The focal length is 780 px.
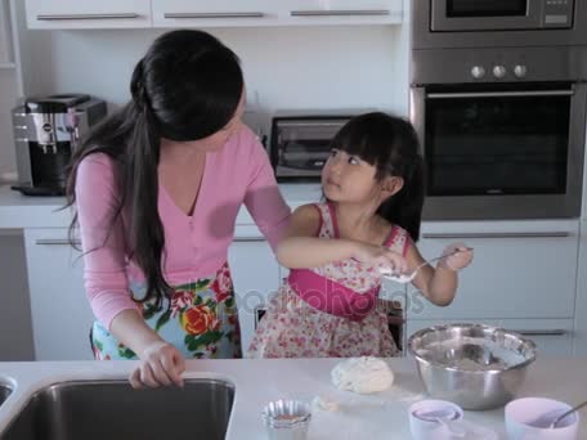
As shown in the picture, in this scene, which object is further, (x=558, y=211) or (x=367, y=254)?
(x=558, y=211)

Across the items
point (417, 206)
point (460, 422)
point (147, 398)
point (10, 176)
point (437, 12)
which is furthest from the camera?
point (10, 176)

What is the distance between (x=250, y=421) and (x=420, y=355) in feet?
0.92

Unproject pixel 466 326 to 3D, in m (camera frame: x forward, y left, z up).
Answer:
(1.30, -0.29, -0.18)

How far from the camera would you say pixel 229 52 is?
1.28 m

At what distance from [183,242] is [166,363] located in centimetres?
34

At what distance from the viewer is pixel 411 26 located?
7.93ft

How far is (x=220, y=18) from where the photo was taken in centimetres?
256

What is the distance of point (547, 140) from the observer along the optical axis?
2.53 m

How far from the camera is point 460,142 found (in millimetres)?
2530

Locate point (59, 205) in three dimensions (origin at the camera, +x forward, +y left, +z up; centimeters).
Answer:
(253, 76, 5)

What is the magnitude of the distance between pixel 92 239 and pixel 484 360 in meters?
0.71

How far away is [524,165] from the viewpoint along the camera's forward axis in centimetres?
255

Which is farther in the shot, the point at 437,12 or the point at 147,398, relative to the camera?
the point at 437,12

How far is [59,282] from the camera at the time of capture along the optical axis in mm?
2593

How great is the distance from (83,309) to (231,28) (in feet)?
3.80

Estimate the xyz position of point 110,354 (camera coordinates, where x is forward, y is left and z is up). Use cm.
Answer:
(155, 36, -27)

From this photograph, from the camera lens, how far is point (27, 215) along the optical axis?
2512mm

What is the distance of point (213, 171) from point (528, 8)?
1335 millimetres

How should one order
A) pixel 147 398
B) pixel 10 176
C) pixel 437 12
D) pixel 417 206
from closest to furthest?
pixel 147 398, pixel 417 206, pixel 437 12, pixel 10 176

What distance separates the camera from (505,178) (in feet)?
8.39

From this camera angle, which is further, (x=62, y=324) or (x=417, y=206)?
(x=62, y=324)

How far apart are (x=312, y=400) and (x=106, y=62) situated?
82.9 inches
